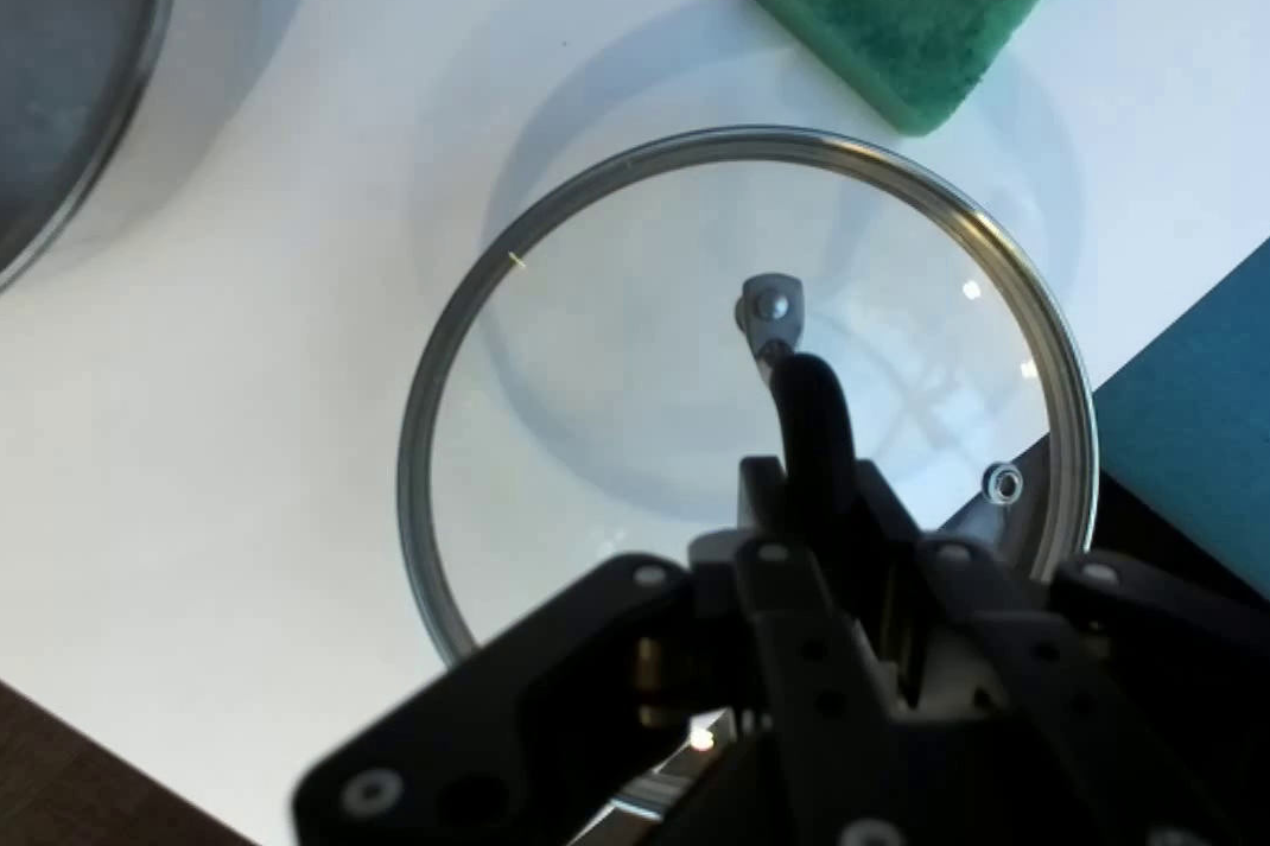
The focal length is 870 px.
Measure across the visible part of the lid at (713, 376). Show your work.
True size: about 16.0 cm
Edge pixels: (406, 419), (1065, 327)
Apparent size = sqrt((1065 - 406)^2 + (419 - 327)^2) = 665 px
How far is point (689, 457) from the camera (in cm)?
25.7
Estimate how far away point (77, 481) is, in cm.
23.0
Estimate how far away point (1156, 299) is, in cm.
28.3
